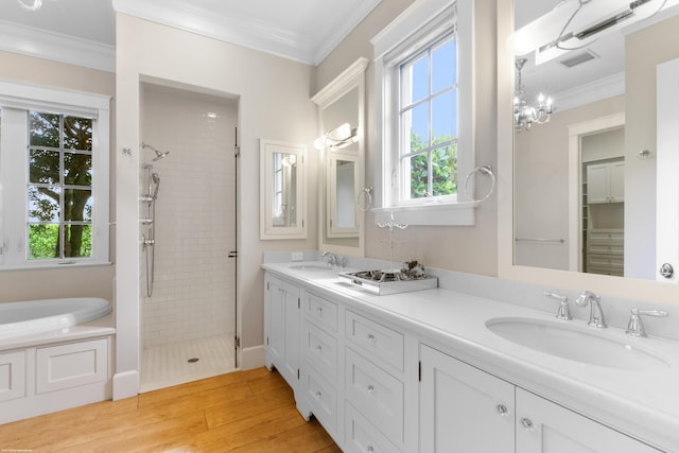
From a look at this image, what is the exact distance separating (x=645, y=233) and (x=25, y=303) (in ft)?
13.7

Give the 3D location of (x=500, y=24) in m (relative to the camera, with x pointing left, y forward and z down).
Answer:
(-0.73, 1.43, -0.92)

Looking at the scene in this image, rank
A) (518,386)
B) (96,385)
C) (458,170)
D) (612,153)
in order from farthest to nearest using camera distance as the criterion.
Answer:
(96,385)
(458,170)
(612,153)
(518,386)

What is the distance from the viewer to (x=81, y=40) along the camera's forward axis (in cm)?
296

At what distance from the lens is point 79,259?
313cm

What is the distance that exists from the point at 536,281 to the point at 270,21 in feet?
9.27

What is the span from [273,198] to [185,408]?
1733 millimetres

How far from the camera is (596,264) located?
1127 millimetres

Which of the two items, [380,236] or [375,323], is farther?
[380,236]

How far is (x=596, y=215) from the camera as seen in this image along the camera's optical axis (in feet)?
3.73

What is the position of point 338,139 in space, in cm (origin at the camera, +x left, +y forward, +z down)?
(0, 267, -74)

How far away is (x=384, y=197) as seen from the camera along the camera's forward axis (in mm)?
2209

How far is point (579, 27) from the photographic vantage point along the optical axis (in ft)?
3.78

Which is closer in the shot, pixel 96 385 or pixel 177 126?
pixel 96 385

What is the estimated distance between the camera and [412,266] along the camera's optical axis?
181 centimetres

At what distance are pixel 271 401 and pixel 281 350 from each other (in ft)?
1.13

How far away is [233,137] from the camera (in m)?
3.60

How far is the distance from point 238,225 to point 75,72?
7.23 ft

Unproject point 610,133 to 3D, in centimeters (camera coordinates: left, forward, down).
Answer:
(-93, 108, -32)

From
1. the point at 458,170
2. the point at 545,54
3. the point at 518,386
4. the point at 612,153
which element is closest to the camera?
the point at 518,386

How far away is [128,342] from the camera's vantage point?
235 centimetres

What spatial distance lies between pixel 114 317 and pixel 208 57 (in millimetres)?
2216

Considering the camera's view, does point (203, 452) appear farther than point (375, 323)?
Yes
